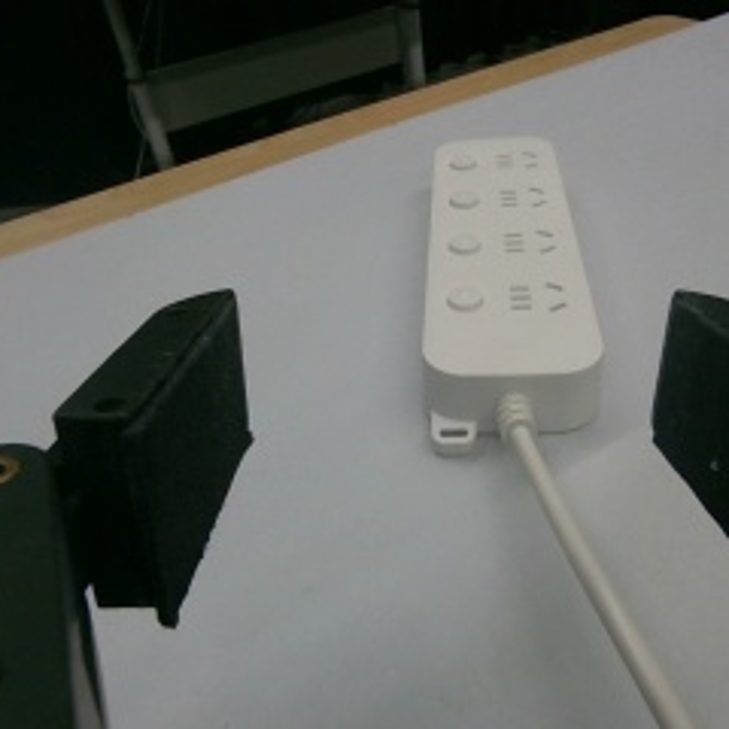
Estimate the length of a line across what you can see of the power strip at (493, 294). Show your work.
True size ≈ 6.7 cm
Opposite edges: (425, 300), (586, 288)
Apparent size = √((586 - 425)² + (300 - 288)²) = 161 px
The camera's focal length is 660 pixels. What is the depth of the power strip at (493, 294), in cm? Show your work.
Distance = focal length · true size / apparent size = 660 · 6.7 / 161 = 27.5 cm
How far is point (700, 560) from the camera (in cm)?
20.9
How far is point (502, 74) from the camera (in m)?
0.62
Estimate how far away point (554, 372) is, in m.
0.24
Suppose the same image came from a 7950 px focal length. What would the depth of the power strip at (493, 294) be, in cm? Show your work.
Distance = focal length · true size / apparent size = 7950 · 6.7 / 161 = 330.8 cm
